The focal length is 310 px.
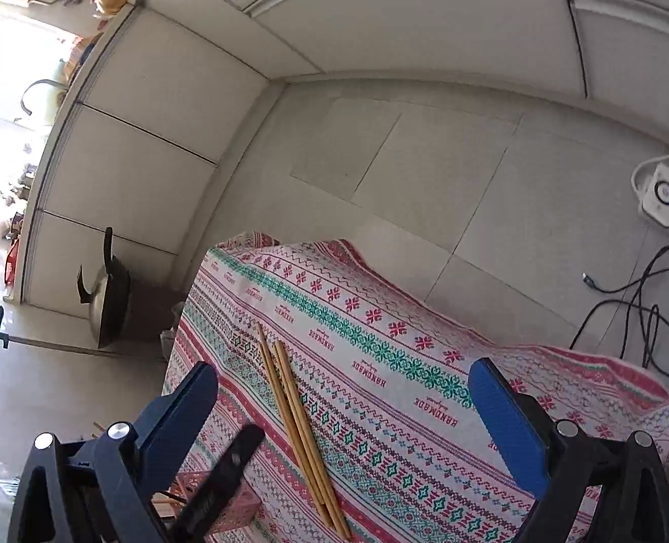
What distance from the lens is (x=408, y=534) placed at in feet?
0.65

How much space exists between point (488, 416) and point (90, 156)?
4.116ft

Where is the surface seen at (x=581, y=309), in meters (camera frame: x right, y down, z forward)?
(0.366, 0.054, 0.355)

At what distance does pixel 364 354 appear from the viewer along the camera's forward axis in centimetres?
27.8

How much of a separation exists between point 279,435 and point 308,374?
91mm

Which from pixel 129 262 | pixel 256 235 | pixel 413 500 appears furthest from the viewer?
pixel 129 262

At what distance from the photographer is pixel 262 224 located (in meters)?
0.97

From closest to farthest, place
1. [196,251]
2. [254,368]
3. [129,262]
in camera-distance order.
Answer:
[254,368] < [129,262] < [196,251]

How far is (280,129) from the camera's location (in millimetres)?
1077

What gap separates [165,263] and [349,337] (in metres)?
1.15

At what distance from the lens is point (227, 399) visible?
0.41 metres

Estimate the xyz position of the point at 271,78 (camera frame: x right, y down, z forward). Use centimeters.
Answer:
(-25.8, -77.5, 107.0)

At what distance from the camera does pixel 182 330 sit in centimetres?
56.1

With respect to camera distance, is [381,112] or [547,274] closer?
[547,274]

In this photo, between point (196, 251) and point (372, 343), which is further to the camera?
point (196, 251)

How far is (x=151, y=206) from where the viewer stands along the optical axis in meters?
1.05

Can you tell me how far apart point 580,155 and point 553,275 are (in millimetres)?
230

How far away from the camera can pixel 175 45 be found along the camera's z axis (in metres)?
0.79

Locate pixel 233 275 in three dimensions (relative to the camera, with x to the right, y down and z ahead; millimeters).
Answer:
(-154, 6, 462)

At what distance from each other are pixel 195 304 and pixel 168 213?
0.75m

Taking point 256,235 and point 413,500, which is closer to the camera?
point 413,500

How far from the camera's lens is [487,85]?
1.710 ft

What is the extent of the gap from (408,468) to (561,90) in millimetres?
596
